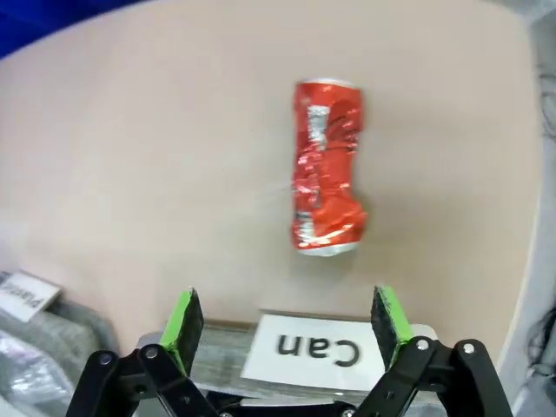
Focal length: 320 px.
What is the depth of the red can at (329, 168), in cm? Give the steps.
True span: about 12.6 cm
Opposite edges: (328, 255), (331, 79)
Span in pixels = sqrt((331 - 328)^2 + (255 - 79)^2) = 176 px
Distance = focal length * true span / span in pixels = 320 * 12.6 / 176 = 22.9 cm
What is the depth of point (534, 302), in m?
0.23
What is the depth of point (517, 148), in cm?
21.9
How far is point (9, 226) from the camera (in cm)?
35.4
